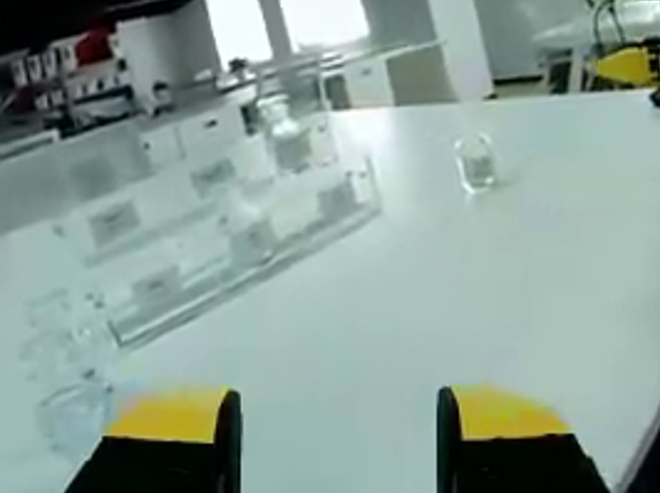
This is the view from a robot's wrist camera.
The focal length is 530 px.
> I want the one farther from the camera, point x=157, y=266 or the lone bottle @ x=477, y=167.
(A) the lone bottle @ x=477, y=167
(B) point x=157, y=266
A
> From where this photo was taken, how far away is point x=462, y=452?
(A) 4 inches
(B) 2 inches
A
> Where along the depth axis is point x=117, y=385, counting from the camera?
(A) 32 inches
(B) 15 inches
B
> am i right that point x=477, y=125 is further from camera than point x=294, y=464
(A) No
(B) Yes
B
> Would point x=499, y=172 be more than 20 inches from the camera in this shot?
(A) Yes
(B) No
A
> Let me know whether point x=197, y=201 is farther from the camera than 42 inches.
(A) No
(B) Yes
A
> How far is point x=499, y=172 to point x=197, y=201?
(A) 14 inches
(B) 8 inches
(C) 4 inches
A
